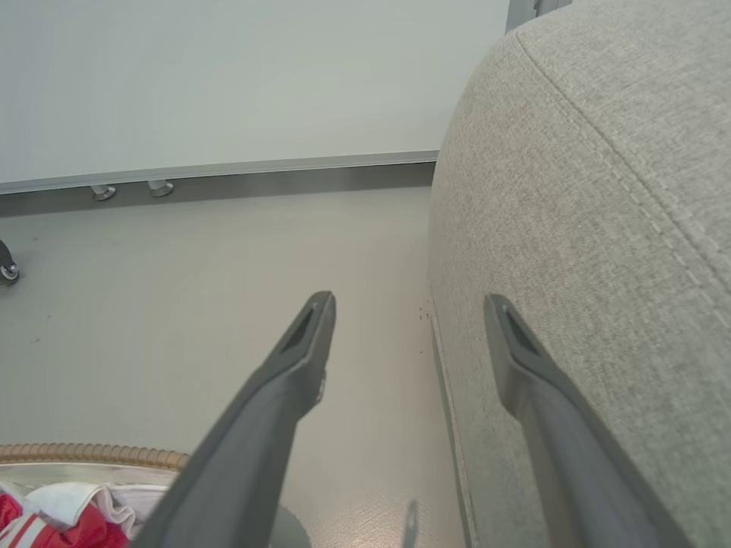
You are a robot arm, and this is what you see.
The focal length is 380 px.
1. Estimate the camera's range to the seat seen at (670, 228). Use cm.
Estimated at 10.2 cm.
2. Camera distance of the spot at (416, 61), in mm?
That's 511 mm.
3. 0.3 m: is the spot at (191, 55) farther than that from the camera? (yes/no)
yes
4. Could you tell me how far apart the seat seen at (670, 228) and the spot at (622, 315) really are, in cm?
About 2.9 cm.
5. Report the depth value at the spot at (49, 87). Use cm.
Roughly 54.1 cm.
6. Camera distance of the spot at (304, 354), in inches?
It's about 3.3 in away.
